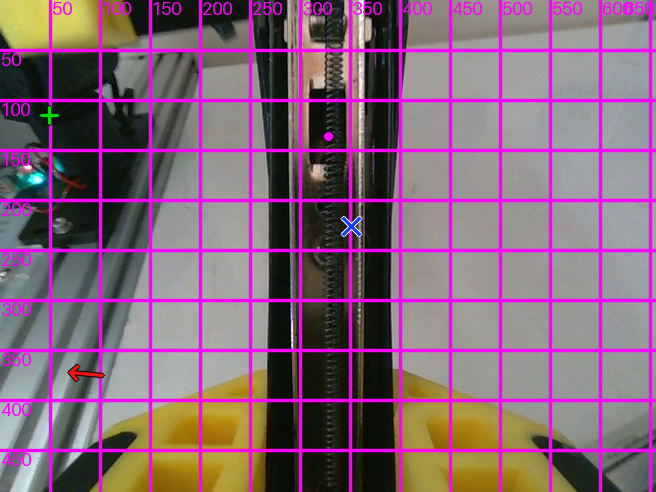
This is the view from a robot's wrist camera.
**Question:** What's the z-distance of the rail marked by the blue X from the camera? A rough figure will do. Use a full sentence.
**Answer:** In this image, the depth of the rail marked by the blue X is roughly 66 millimeters.

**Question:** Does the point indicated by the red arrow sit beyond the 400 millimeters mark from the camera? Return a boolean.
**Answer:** False

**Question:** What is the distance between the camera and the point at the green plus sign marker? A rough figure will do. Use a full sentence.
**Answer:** The point at the green plus sign marker has a depth from the camera of 302 millimeters.

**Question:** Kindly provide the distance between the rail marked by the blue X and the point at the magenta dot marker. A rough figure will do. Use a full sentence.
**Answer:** From the rail marked by the blue X to the point at the magenta dot marker it is 15 millimeters.

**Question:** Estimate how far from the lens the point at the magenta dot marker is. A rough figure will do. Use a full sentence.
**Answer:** As far as I can tell, the point at the magenta dot marker is 66 millimeters from the camera.

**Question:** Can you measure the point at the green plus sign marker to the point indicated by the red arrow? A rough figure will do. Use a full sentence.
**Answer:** The estimated distance from the point indicated by the red arrow to the point at the green plus sign marker is 196 millimeters.

